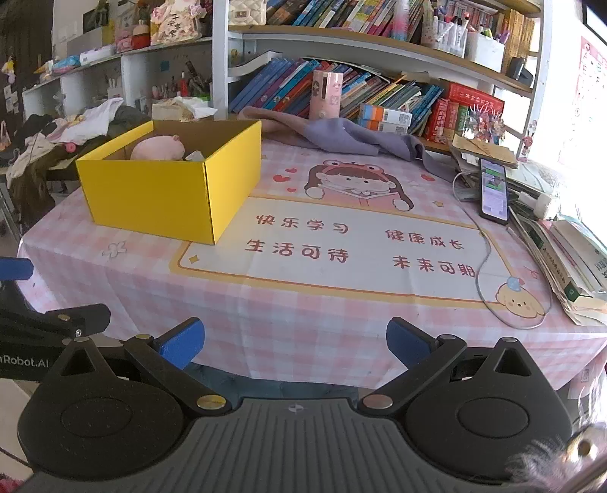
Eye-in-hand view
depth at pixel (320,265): 34.8 cm
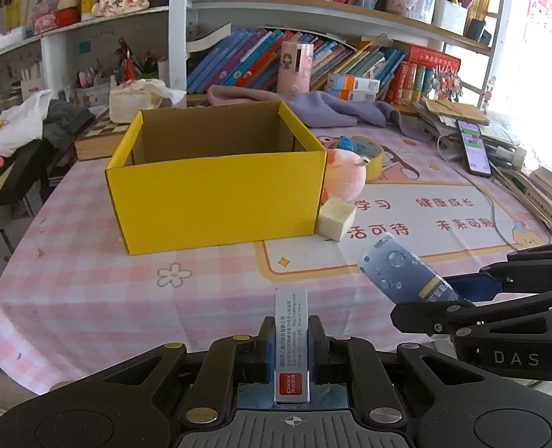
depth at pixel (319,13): 74.3 cm
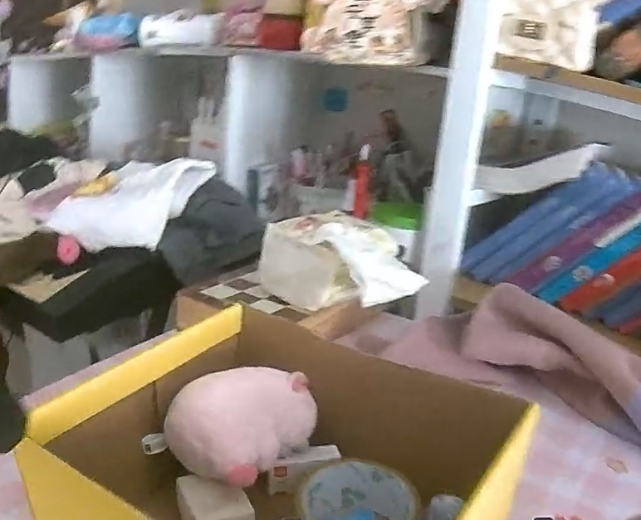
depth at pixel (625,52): 60.2 cm
